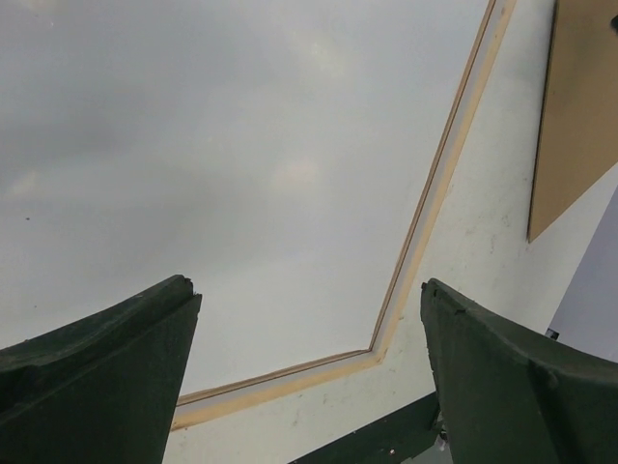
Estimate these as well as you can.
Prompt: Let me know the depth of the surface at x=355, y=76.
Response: 27.5 centimetres

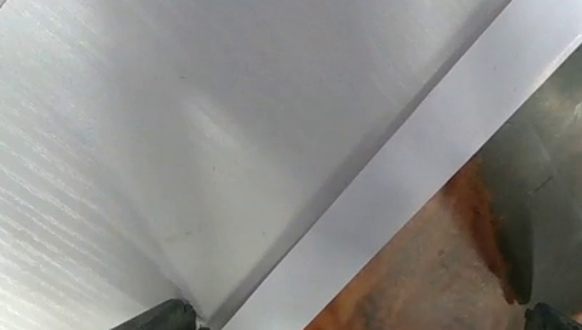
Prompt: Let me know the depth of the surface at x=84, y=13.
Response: 12.0 centimetres

